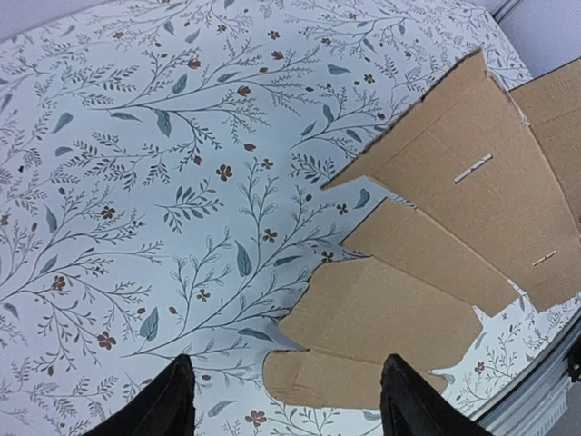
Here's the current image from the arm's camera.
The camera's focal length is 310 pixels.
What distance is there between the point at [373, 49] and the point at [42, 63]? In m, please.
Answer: That's roughly 0.476 meters.
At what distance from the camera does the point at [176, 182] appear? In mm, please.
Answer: Roughly 298 millimeters from the viewpoint.
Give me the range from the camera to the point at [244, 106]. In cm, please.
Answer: Roughly 33.4 centimeters from the viewpoint.
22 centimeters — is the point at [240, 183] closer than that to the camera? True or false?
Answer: false
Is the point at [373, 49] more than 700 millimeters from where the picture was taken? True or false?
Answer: false
